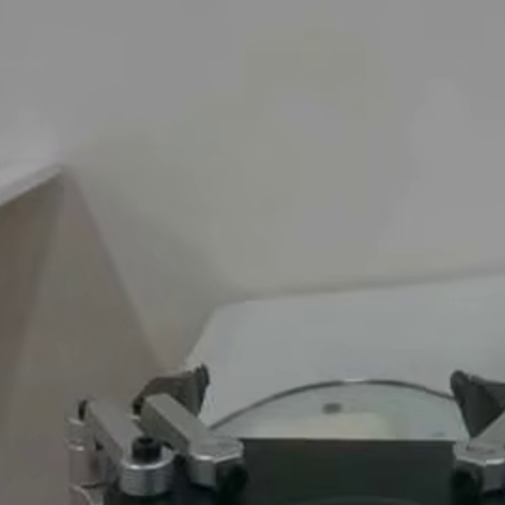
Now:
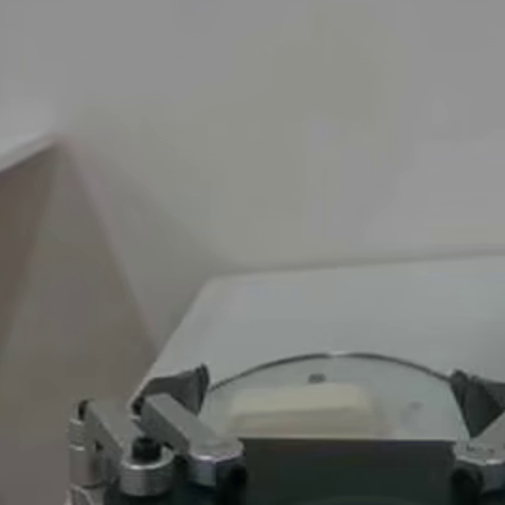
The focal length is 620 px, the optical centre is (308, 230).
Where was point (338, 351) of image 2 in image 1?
[354, 379]
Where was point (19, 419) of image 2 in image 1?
[29, 454]
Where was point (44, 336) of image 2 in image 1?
[52, 369]
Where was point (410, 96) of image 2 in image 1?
[418, 114]
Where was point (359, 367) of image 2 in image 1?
[376, 394]
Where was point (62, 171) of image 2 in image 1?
[68, 200]
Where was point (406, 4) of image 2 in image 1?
[411, 21]
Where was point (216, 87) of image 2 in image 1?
[221, 111]
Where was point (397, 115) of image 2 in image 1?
[405, 133]
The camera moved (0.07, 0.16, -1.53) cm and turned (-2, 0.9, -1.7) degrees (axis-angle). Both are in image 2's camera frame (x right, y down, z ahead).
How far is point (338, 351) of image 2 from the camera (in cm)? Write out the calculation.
Same point in image 1: (354, 379)
Lens distortion: small
With the camera's turn undone = (354, 379) rotated by (2, -0.9, 1.7) degrees = (340, 357)
Parallax in y = 357 - 351 = 6 px, too small to triangulate
Depth ≈ 57.4 cm
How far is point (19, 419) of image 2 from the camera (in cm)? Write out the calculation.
Same point in image 1: (29, 454)
Lens distortion: small
With the camera's turn undone = (29, 454) rotated by (2, -0.9, 1.7) degrees = (14, 423)
Parallax in x = 14 - 19 = -5 px, too small to triangulate
Depth ≈ 92.2 cm
